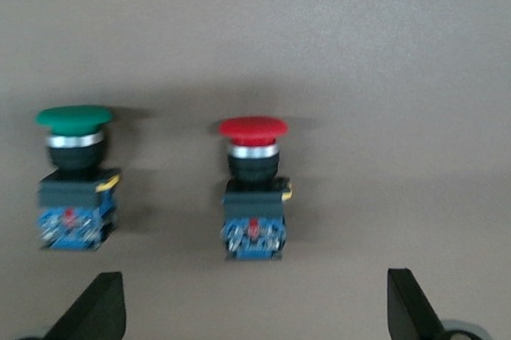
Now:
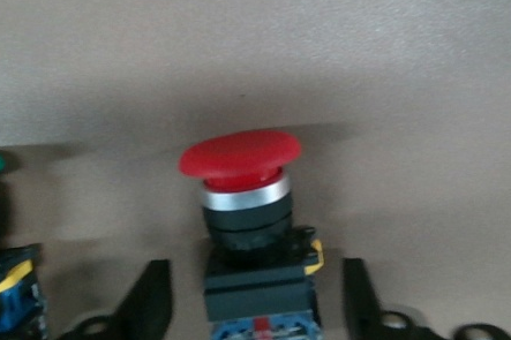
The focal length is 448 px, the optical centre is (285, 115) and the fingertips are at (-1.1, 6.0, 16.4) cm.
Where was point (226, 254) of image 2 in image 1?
[238, 182]
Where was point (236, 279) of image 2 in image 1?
[242, 196]
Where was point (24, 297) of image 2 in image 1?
[109, 199]
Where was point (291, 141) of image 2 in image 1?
[283, 125]
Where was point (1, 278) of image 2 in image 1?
[106, 181]
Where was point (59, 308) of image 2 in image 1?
[126, 209]
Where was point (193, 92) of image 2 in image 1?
[227, 89]
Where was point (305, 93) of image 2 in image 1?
[293, 98]
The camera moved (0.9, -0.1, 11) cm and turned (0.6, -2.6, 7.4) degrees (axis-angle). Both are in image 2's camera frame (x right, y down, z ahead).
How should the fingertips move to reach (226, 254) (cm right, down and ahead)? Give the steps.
In image 1: (238, 182)
Lens distortion: small
Without the rotation = (238, 182) rotated by (-0.6, 2.6, -7.4) degrees = (268, 191)
Parallax in y = 191 - 254 = -63 px
Pixels from centre = 191 - 115 = 76 px
Depth = (focal length · move down - pixels from centre · move ahead) / parallax = (448 · (-0.1) - 76 · 11) / (-63) = (-44.8 - 836) / (-63) = -880.8 / (-63) = 14.0 cm
Right of the camera = (x - centre x) · depth / focal length = (226 - 285) · 14.0 / 448 = -1.8 cm
Down from the camera = (y - centre y) · depth / focal length = (254 - 115) · 14.0 / 448 = 4.3 cm
From the fingertips = (right, down, depth) - fingertips = (-1.8, 4.3, 14.0) - (-1.1, 6.0, 16.4) = (-0.7, -1.7, -2.4) cm
Between the fingers? no
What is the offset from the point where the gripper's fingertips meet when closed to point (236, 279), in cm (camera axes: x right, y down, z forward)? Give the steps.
In image 1: (242, 196)
Lens distortion: small
Without the rotation = (242, 196) rotated by (-0.6, 2.6, -7.4) degrees = (273, 204)
Parallax in y = 204 - 279 = -75 px
Pixels from centre = 204 - 115 = 89 px
Depth = (focal length · move down - pixels from centre · move ahead) / parallax = (448 · (-0.1) - 89 · 11) / (-75) = (-44.8 - 979) / (-75) = -1023.8 / (-75) = 13.7 cm
Right of the camera = (x - centre x) · depth / focal length = (236 - 285) · 13.7 / 448 = -1.5 cm
Down from the camera = (y - centre y) · depth / focal length = (279 - 115) · 13.7 / 448 = 5.0 cm
From the fingertips = (right, down, depth) - fingertips = (-1.5, 5.0, 13.7) - (-1.1, 6.0, 16.4) = (-0.4, -1.0, -2.7) cm
Between the fingers? maybe
